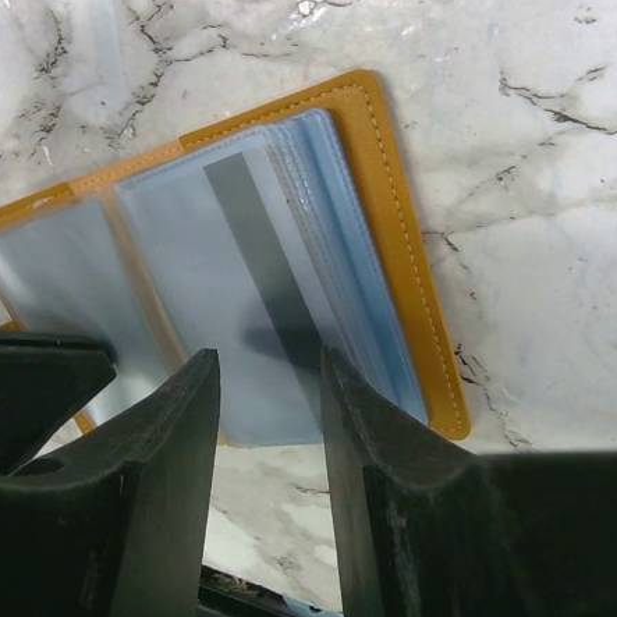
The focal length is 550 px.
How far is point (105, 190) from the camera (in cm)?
17.2
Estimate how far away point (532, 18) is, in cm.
11.5
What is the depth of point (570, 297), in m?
0.134
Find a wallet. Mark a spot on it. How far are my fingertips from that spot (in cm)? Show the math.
Where the fingertips would meet: at (268, 362), depth ≈ 14.9 cm
Wallet: at (256, 238), depth ≈ 14.9 cm
Forward = object depth - fingertip depth = 14.9 - 14.9 = 0.0 cm
Right of the fingertips ≈ -0.3 cm
Down from the fingertips ≈ -3.4 cm
Straight-line distance = √(forward² + right² + down²) = √(0.0² + (-0.3)² + (-3.4)²) = 3.4 cm
